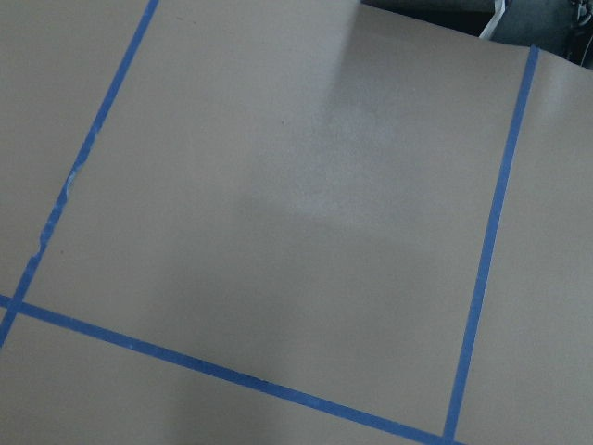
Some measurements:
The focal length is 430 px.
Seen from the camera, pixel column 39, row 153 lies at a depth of 41.9 cm.
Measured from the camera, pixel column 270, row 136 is 43.1 cm away.
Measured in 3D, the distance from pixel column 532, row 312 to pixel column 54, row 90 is 51.7 cm.
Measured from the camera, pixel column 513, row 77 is 45.5 cm away.
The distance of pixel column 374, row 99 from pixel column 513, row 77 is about 15.3 cm.
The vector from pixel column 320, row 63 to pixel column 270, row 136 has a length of 9.8 cm.
